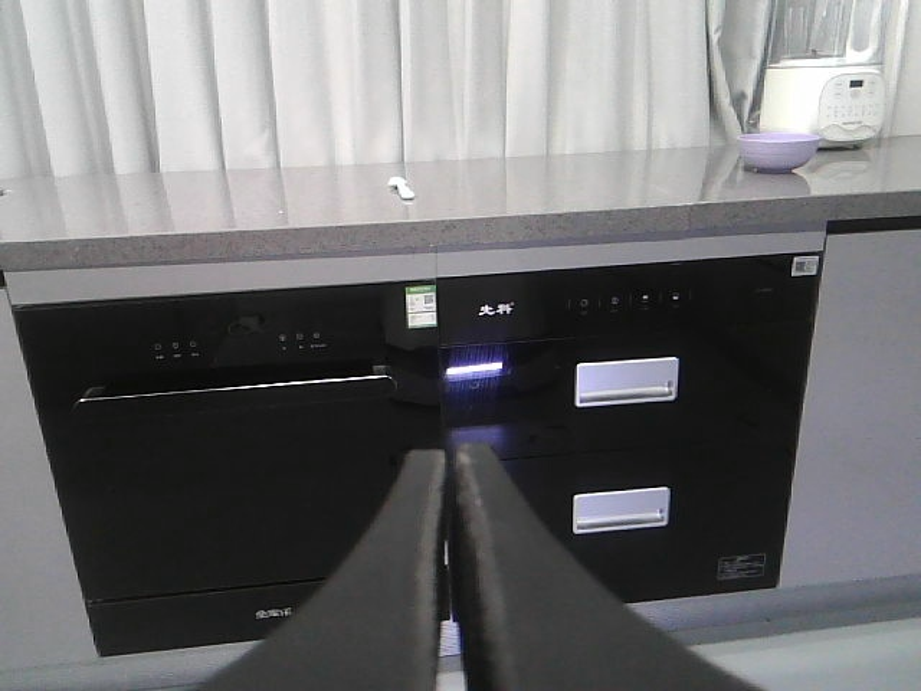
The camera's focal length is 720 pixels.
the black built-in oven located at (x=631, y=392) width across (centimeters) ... 57
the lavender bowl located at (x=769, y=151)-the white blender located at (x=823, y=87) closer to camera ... lavender bowl
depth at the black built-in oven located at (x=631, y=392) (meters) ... 1.14
